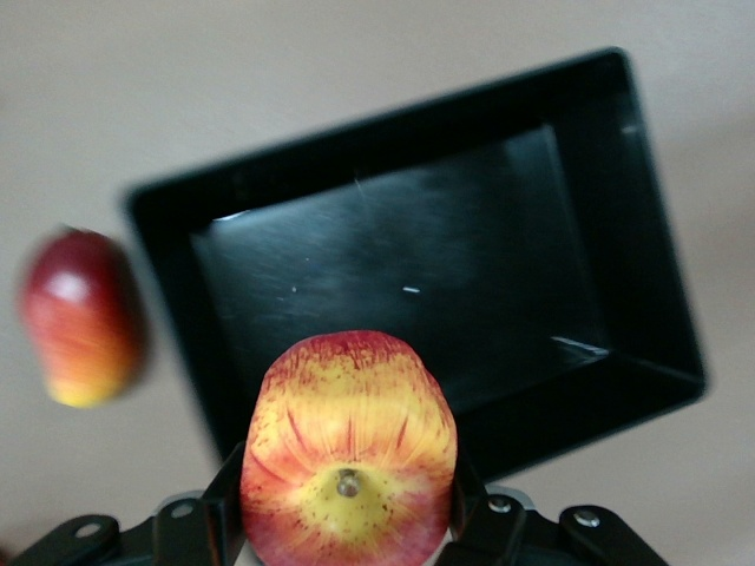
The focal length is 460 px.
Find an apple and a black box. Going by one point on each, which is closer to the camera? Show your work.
Apple: at (349, 453), depth ≈ 12.2 cm
Black box: at (480, 224), depth ≈ 38.0 cm
Depths: 12.2 < 38.0
Closer to the camera: apple
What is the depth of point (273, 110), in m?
0.352
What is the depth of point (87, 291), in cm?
29.3
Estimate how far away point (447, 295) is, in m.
0.380
